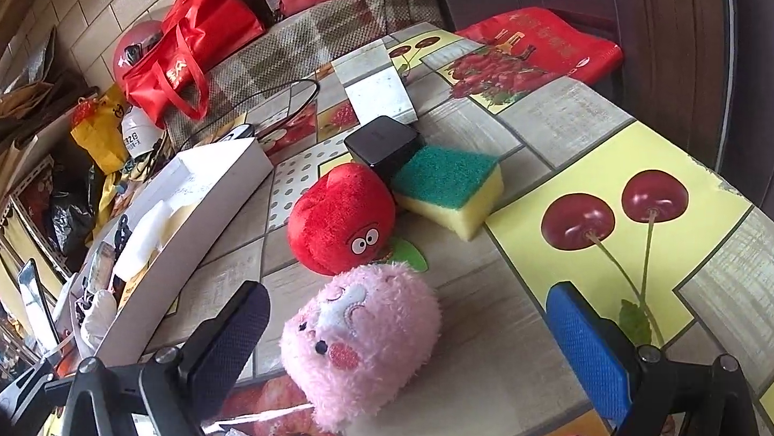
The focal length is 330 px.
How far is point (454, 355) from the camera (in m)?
0.132
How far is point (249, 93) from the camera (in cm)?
70.1
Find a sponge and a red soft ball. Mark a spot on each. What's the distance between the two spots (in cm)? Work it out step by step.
Sponge: pixel (452, 188), depth: about 17.9 cm
Red soft ball: pixel (341, 222), depth: about 16.5 cm
Offset across the image: about 6.0 cm
Depth offset = 17.9 - 16.5 = 1.4 cm
Straight-line distance = sqrt(offset across the image^2 + depth offset^2) = sqrt(6.0^2 + 1.4^2) = 6.2 cm
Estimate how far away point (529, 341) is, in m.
0.122
